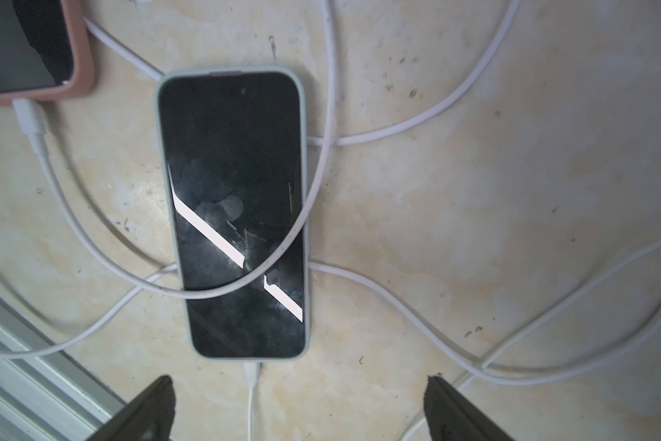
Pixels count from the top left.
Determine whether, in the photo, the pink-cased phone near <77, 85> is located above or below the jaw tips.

In the photo, the pink-cased phone near <77, 85> is above the jaw tips.

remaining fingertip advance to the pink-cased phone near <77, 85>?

Looks like 8 cm.

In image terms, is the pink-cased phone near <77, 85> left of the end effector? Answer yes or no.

Yes.

